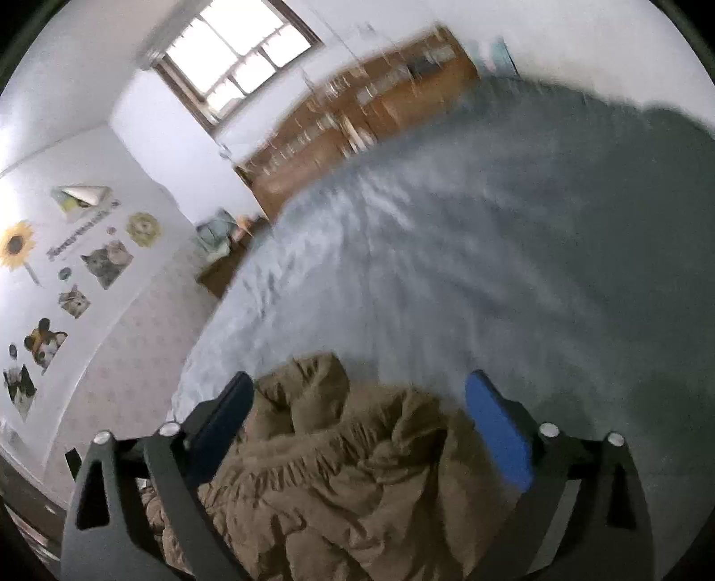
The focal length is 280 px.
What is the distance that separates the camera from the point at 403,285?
54.5cm

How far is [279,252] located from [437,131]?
1.030m

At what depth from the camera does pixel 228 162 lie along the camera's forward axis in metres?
1.947

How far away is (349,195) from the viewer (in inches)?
49.56

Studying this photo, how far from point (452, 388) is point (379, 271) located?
370 millimetres

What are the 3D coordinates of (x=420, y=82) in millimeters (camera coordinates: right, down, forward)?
(421, -1400, 1389)

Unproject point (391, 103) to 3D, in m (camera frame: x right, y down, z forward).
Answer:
(0.232, -1.276, 1.514)

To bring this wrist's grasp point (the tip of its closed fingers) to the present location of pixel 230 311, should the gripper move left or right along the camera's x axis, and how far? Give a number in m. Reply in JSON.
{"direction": "left", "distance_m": 0.559}

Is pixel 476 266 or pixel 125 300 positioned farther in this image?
pixel 125 300

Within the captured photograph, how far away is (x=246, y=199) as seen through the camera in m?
2.142

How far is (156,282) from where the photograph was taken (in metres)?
1.753

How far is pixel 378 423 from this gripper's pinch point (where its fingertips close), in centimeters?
18.8

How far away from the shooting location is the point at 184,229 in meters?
2.192

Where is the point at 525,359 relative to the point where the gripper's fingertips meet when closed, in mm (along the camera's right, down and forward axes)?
(201, 43, 150)

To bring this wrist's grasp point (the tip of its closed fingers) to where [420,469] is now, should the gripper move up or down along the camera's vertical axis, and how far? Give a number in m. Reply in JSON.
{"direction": "down", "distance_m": 0.145}

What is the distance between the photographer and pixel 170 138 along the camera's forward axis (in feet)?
5.780

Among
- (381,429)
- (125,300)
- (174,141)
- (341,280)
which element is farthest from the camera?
(174,141)

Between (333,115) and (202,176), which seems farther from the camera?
(202,176)

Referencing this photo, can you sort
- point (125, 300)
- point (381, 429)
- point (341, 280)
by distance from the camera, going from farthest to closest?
point (125, 300), point (341, 280), point (381, 429)

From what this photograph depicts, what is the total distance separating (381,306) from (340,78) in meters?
1.840

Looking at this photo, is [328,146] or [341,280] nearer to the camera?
[341,280]

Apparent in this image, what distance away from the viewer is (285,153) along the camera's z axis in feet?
6.187

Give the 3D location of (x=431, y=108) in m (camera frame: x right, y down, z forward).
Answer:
(0.476, -1.186, 1.426)

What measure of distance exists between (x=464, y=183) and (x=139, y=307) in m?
2.117

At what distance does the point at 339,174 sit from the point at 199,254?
1569mm

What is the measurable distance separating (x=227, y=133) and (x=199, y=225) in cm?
88.5

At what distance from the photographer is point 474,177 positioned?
68.2 centimetres
